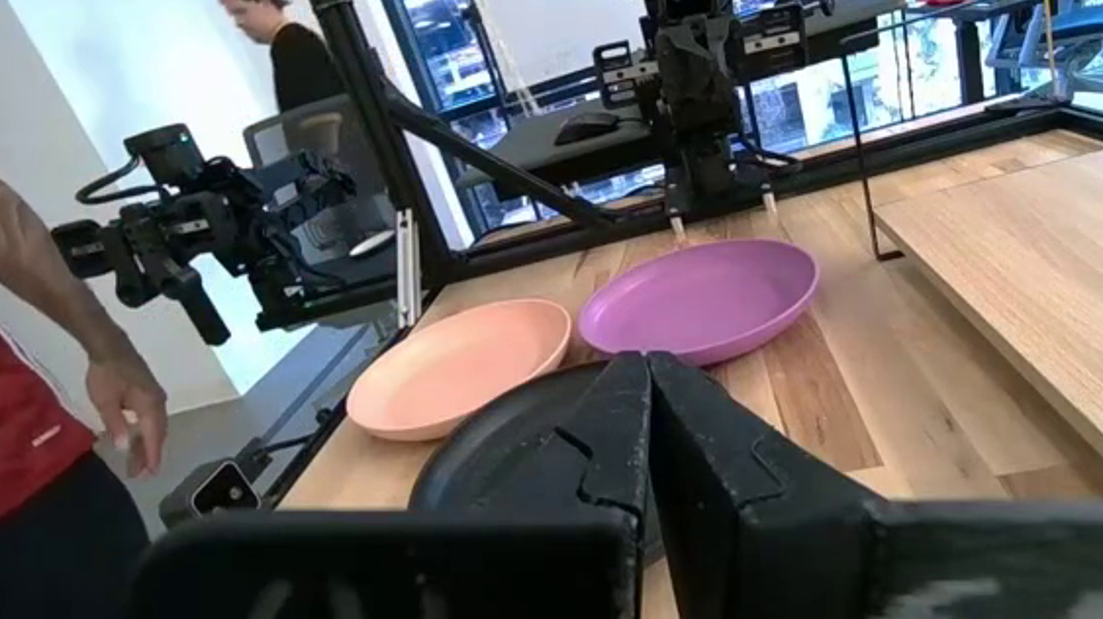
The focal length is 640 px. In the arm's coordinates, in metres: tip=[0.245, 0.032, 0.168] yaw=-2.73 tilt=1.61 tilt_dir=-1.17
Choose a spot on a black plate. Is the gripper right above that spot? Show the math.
Black plate: pixel (490, 441)
Where the gripper would land: below the image
Error right in the image ~ -0.127 m
Error up in the image ~ 0.257 m
Image right, in the arm's axes = (cos(yaw), sin(yaw)) = (cos(-2.73), sin(-2.73)) = (-0.916, -0.400)
Image up, in the arm's axes = (-sin(yaw), cos(yaw)) = (0.400, -0.916)
Move = error right * image right + error up * image up = -0.127 * (-0.916, -0.400) + 0.257 * (0.400, -0.916) = (0.219, -0.185) m
Target = tip + move = (0.245, 0.032) + (0.219, -0.185) = (0.464, -0.153) m
Distance to move = sqrt(0.219**2 + (-0.185)**2) = 0.287 m
Lined up (within 0.02 m)? 0.287 >= 0.02, so no
